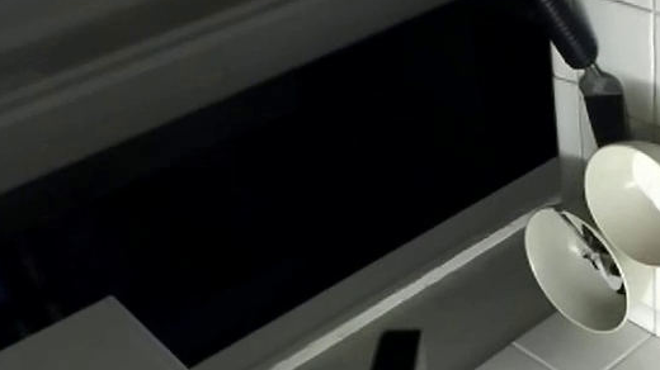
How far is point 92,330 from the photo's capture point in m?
0.640

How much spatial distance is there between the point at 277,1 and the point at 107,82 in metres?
0.399

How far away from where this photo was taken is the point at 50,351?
62.8cm

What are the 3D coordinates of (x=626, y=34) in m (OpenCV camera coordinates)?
(0.262, -0.135, 0.804)

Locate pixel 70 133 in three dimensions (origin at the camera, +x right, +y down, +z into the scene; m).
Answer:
(-0.447, -0.087, 1.774)

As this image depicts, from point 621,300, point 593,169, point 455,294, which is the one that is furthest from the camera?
point 455,294

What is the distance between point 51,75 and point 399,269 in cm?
95.8

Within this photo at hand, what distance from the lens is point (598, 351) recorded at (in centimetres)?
94.8

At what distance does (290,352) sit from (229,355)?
6.9 centimetres

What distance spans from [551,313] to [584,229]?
0.152 metres

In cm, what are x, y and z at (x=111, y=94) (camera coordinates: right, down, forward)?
(-38.3, -16.0, 179.9)

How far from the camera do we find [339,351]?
1037mm

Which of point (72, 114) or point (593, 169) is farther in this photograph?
point (72, 114)

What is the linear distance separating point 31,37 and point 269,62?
1.526 ft

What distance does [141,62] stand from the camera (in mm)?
1843

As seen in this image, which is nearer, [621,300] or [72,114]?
[621,300]

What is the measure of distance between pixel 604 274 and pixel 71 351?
0.530 m

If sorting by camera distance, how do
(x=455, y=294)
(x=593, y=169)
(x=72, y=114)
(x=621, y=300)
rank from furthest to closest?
1. (x=72, y=114)
2. (x=455, y=294)
3. (x=621, y=300)
4. (x=593, y=169)

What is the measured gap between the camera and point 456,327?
1.031 meters

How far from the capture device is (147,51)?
6.162ft

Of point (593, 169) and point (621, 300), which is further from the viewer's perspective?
point (621, 300)

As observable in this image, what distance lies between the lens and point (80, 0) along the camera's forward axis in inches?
80.68

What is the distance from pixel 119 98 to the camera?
5.935 feet
